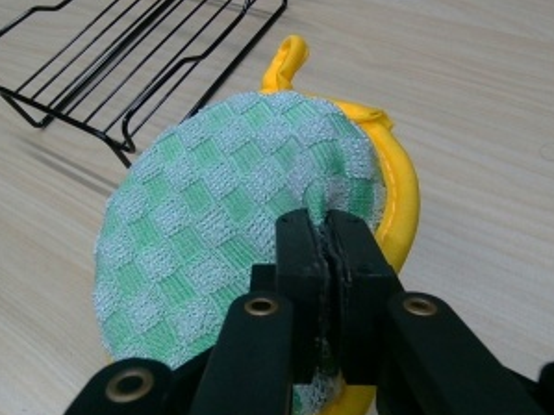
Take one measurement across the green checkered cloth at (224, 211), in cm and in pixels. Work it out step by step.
True span ≈ 10.2 cm
Endpoints: (94, 305), (348, 123)
Span in pixels = √((348 - 94)² + (305 - 123)²) = 312 px
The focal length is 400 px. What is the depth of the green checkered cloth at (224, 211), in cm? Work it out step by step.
Depth = focal length × true span / span in pixels = 400 × 10.2 / 312 = 13.1 cm
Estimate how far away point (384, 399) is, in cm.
7.4
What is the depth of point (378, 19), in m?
0.315
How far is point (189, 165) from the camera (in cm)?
13.9
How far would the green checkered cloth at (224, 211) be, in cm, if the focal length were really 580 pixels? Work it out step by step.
Depth = focal length × true span / span in pixels = 580 × 10.2 / 312 = 19.0 cm
